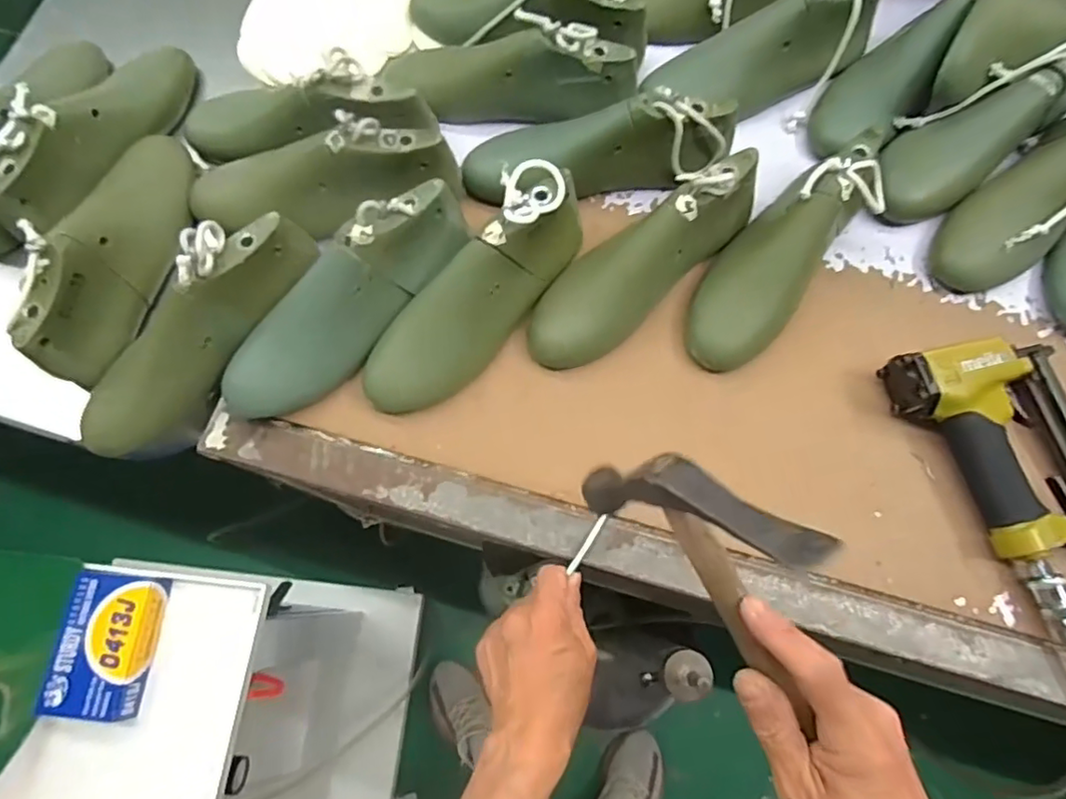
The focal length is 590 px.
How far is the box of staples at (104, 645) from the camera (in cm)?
53.8
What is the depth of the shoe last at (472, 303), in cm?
50.6
